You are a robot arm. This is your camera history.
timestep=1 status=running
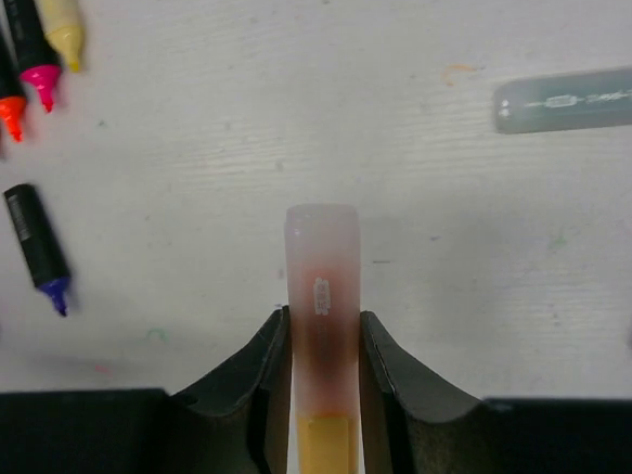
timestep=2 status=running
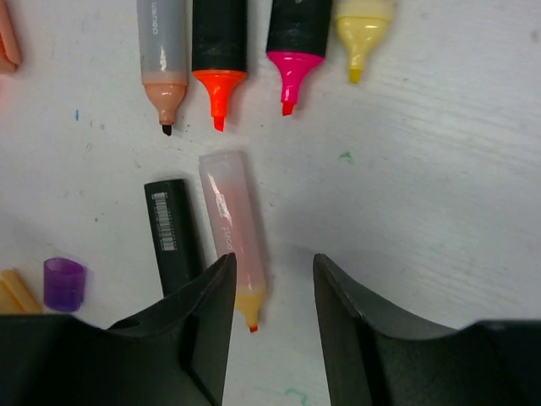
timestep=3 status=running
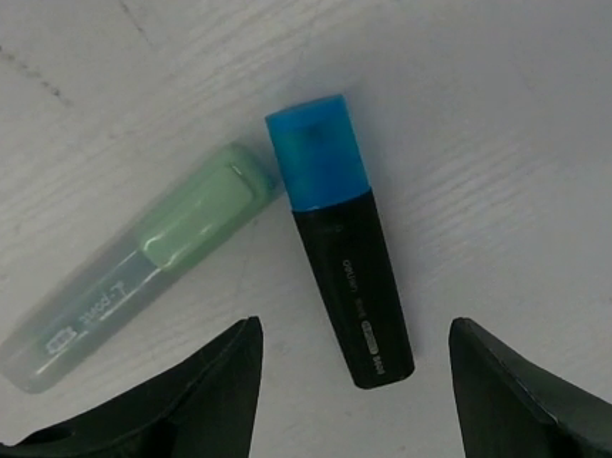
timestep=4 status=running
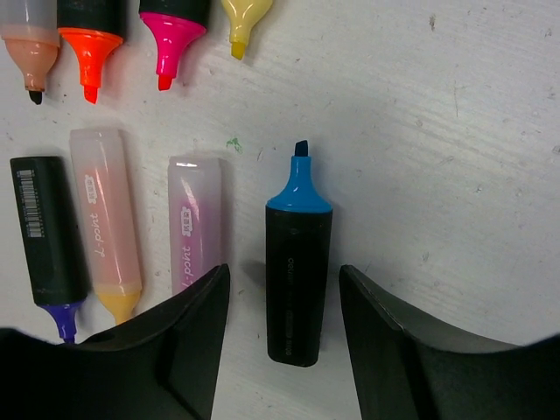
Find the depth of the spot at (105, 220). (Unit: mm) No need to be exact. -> approximately 155 mm
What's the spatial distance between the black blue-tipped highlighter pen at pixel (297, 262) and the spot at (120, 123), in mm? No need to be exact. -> approximately 103 mm
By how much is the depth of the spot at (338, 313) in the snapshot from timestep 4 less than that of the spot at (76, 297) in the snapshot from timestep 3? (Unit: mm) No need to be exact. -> 43 mm
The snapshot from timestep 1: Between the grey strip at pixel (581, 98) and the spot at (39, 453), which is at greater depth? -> the grey strip at pixel (581, 98)
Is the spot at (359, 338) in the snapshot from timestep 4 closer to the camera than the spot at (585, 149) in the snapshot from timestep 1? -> yes
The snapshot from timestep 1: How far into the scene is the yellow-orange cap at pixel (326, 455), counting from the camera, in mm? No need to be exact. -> approximately 150 mm
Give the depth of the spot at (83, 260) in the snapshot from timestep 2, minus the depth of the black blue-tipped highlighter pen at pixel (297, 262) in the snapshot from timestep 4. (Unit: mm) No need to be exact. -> 79 mm
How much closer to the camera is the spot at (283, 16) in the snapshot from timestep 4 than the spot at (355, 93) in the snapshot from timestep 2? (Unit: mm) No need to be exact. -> 22 mm
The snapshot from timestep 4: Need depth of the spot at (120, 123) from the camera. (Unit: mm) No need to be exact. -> approximately 157 mm
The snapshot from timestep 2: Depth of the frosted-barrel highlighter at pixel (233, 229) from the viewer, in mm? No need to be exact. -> approximately 172 mm
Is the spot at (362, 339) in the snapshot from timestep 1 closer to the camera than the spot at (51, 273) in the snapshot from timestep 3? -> yes
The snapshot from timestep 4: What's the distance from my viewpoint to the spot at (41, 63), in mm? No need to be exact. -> approximately 148 mm
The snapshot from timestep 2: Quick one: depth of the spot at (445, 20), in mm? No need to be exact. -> approximately 140 mm
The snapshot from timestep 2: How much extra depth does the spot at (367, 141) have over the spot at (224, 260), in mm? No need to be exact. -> approximately 26 mm
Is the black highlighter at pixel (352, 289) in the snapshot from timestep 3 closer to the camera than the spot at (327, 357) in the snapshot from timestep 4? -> no
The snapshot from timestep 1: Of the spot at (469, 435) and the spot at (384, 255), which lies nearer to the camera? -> the spot at (469, 435)
